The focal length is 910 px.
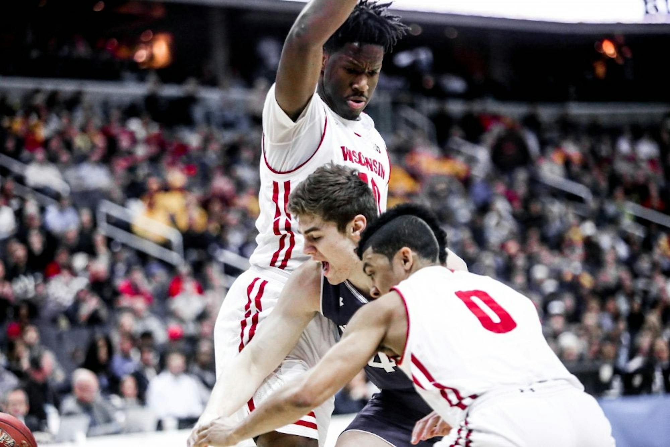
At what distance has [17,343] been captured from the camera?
9672 mm

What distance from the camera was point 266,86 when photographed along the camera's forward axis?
17.7 meters

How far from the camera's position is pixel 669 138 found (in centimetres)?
2056

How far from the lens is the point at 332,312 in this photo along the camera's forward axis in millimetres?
4270

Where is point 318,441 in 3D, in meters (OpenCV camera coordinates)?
(-0.08, 1.06, 4.42)

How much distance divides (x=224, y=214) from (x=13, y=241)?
337 centimetres

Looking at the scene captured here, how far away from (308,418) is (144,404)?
5750mm

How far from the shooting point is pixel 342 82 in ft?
14.4

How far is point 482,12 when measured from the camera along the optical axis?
15586 millimetres

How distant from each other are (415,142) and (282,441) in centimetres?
1410

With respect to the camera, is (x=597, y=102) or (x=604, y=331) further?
(x=597, y=102)

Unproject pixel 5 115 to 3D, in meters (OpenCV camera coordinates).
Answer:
(-5.22, -1.70, 14.37)

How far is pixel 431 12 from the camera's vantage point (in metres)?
18.0

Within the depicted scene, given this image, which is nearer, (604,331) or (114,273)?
(114,273)

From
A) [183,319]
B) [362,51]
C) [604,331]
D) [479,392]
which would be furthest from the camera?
[604,331]

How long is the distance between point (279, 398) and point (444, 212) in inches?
488

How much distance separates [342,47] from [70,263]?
25.5 feet

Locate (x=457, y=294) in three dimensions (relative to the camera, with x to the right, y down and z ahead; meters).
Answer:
(0.45, 0.26, 3.32)

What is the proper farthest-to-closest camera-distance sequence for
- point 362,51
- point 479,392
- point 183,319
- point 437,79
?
1. point 437,79
2. point 183,319
3. point 362,51
4. point 479,392

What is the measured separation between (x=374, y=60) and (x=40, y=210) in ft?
29.9

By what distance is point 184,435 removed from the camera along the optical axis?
6.93 meters

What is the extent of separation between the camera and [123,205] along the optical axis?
13.2m

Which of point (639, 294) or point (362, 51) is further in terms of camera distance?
point (639, 294)
